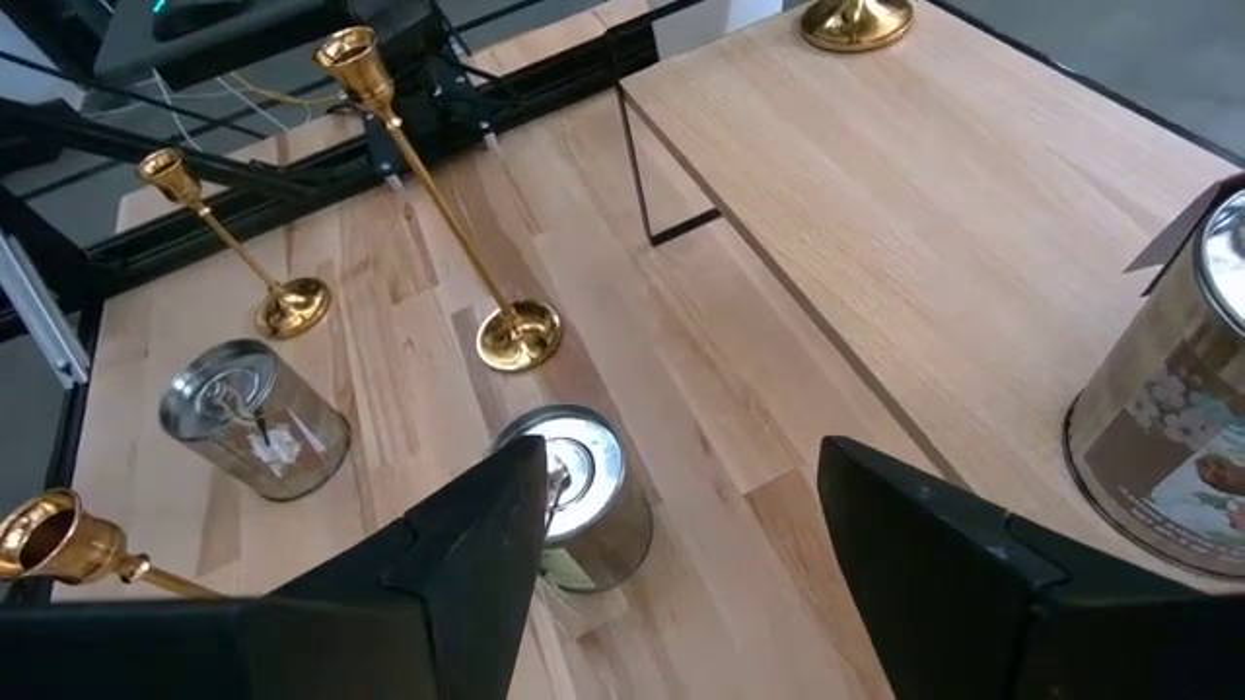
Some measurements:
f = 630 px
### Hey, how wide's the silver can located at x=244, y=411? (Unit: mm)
Something like 75 millimeters.

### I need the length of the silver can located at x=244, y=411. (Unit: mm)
close to 115 millimeters

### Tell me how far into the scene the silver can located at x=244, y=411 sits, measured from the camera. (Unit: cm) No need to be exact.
Somewhere near 38 centimeters.

